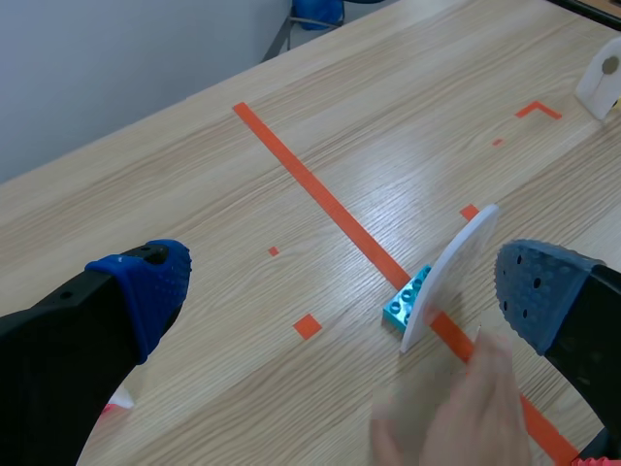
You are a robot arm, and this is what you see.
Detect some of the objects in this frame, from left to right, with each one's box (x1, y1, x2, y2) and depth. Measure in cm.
white plastic part: [109, 383, 135, 410], 32.8 cm
teal toy brick: [383, 265, 431, 333], 34.1 cm
white plastic part: [575, 37, 621, 119], 46.2 cm

